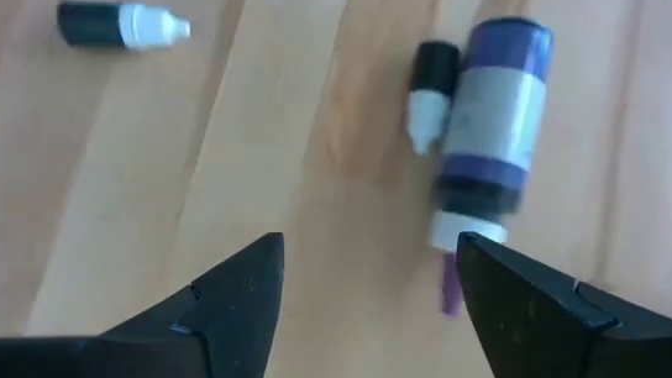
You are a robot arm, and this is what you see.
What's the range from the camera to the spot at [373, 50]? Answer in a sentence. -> The distance from the camera to the spot at [373, 50] comes out to 19.1 cm.
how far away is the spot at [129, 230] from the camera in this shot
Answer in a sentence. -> The distance between the lens and the spot at [129, 230] is 17.4 cm.
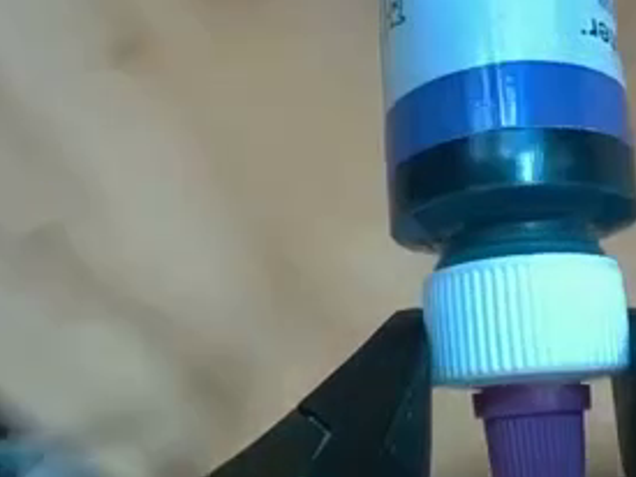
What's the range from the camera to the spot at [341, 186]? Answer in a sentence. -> The distance from the camera to the spot at [341, 186] comes out to 23.7 cm.
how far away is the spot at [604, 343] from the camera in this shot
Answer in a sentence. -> The distance between the lens and the spot at [604, 343] is 8.4 cm.
